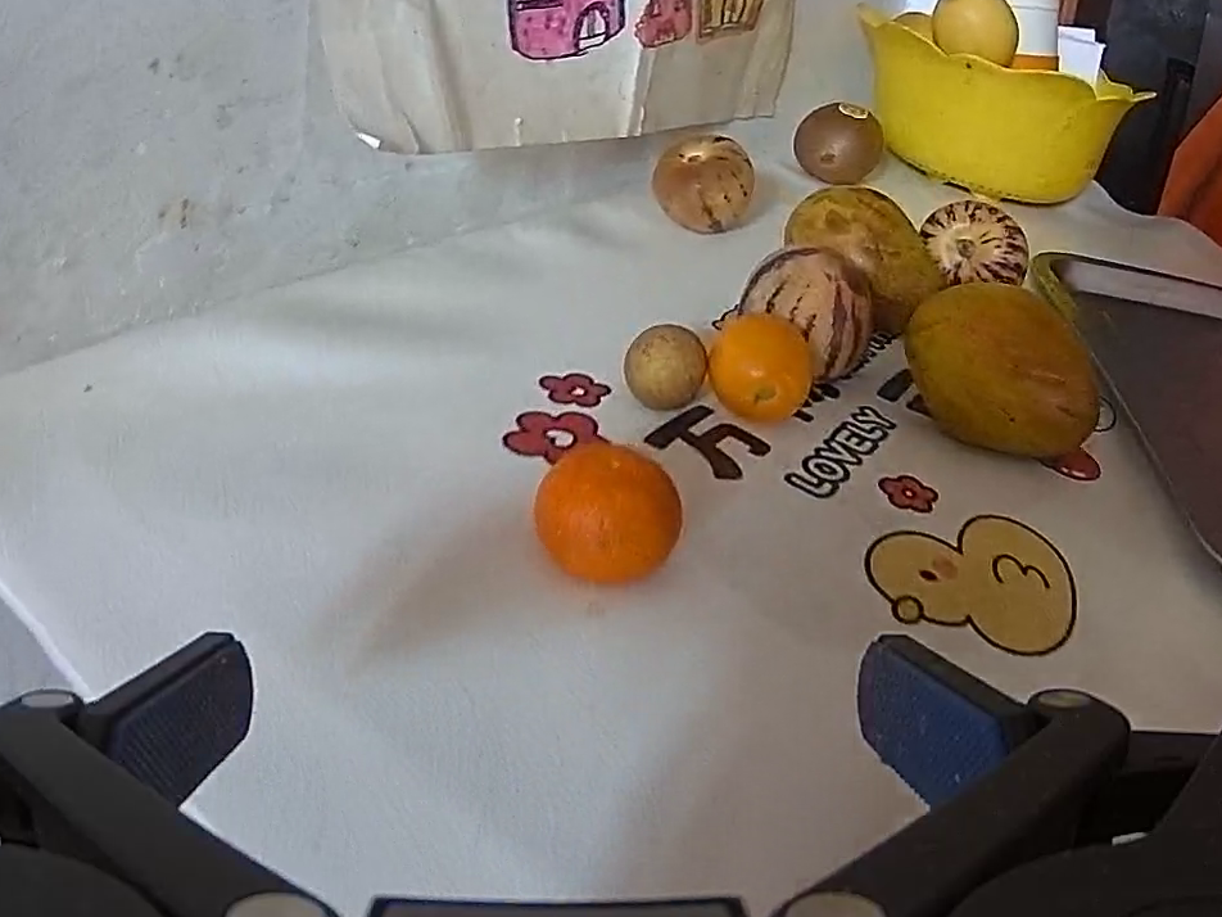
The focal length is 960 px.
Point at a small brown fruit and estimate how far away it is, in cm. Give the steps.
Position in the image: (698, 179)
Edges: (651, 184), (754, 184)
Apparent size = 754 - 651 = 103 px
Physical size ~ 4.8 cm
Distance from the camera = focal length * physical size / apparent size = 960 * 4.8 / 103 = 44.7 cm
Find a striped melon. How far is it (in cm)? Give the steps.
Position in the image: (813, 289)
Edges: (764, 262), (866, 349)
Apparent size = sqrt((866 - 764)**2 + (349 - 262)**2) = 134 px
Physical size ~ 4.5 cm
Distance from the camera = focal length * physical size / apparent size = 960 * 4.5 / 134 = 32.2 cm
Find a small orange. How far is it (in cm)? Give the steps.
Position in the image: (606, 509)
Edges: (557, 463), (659, 565)
Apparent size = sqrt((659 - 557)**2 + (565 - 463)**2) = 144 px
Physical size ~ 3.3 cm
Distance from the camera = focal length * physical size / apparent size = 960 * 3.3 / 144 = 22.0 cm
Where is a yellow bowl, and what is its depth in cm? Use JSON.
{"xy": [998, 132], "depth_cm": 54.1}
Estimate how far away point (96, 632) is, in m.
0.19
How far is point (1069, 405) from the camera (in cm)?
27.4
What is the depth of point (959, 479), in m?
0.28
